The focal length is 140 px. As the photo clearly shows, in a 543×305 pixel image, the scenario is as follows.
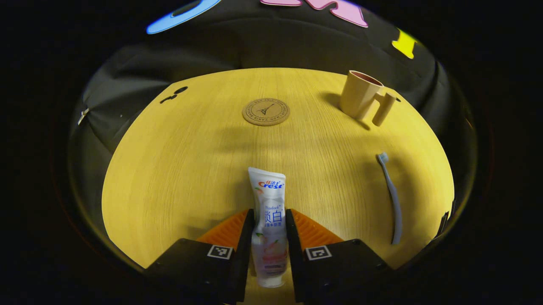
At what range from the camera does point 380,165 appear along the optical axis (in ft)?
0.607

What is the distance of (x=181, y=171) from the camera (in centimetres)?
18.2

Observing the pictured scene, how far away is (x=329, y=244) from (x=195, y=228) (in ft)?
0.521

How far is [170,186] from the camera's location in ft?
0.546

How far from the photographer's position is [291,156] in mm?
199

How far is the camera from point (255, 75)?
0.366m

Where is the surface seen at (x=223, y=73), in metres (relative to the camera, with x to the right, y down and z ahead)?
(-0.175, -0.344, 0.387)

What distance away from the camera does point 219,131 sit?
0.227 m

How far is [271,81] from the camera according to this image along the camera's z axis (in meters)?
0.335

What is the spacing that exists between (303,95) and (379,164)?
9.51 inches

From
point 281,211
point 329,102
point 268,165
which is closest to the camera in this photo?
point 281,211

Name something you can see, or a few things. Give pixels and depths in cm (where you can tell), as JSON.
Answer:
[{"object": "white toothpaste tube", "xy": [268, 220], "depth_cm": 11.6}, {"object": "grey toothbrush", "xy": [397, 210]}, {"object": "beige handled cup", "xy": [360, 95], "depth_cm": 18.8}, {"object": "tabletop", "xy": [178, 169], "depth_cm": 18.3}, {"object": "round cork coaster", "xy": [266, 112], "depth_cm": 25.5}]

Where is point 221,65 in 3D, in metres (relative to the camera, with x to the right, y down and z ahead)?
(-0.181, -0.377, 0.361)

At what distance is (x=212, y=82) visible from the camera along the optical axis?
13.89 inches

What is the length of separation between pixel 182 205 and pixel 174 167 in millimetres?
75

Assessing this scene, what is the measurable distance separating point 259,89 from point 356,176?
1.027ft

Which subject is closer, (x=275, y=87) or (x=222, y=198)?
(x=222, y=198)

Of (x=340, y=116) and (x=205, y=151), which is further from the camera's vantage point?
(x=340, y=116)
